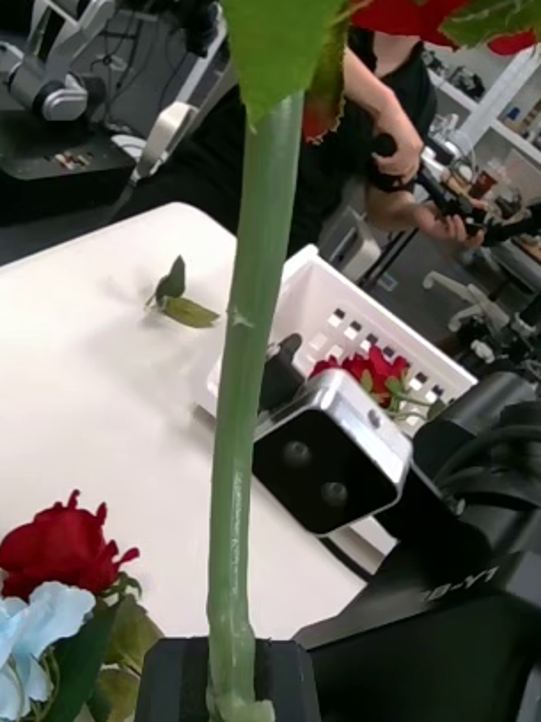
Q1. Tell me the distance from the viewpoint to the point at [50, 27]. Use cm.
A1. About 205.4 cm.

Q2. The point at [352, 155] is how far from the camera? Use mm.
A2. About 1421 mm.

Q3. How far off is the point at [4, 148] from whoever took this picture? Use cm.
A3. About 201.2 cm.

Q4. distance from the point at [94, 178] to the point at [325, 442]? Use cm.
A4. About 225.4 cm.

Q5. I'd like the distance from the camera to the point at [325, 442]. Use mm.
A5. About 216 mm.

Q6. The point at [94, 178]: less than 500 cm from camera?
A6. Yes.

